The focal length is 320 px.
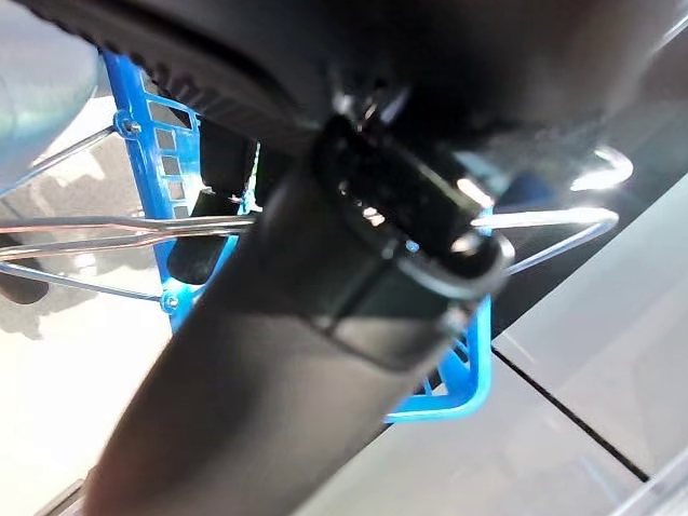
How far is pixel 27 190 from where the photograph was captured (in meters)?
0.42

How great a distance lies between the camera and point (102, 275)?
0.48m

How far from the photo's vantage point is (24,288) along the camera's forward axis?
451mm

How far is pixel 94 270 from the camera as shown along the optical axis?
477 mm

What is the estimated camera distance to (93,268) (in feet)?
1.56

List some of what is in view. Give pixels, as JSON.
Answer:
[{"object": "blue plastic wire-handled basket", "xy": [462, 376]}]
